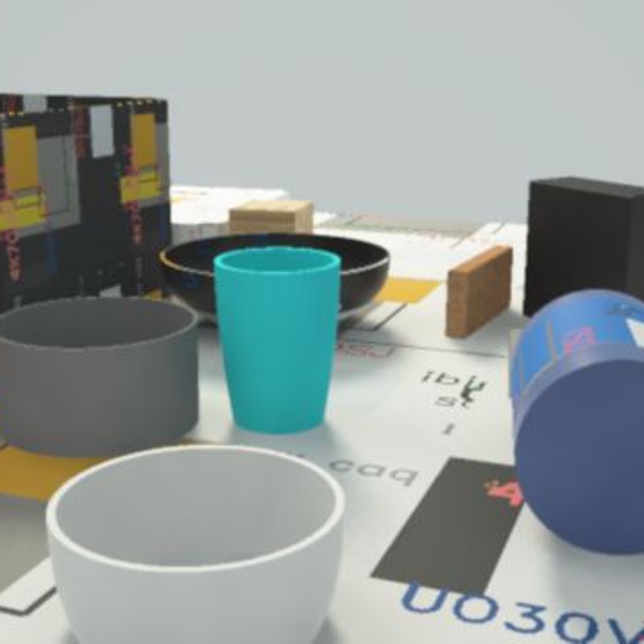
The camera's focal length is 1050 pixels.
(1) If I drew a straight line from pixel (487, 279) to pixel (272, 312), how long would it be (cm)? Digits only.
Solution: 19
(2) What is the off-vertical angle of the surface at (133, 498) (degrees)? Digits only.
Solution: 5
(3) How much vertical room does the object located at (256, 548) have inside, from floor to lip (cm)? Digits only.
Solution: 3
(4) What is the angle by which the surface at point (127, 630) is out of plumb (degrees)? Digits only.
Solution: 8
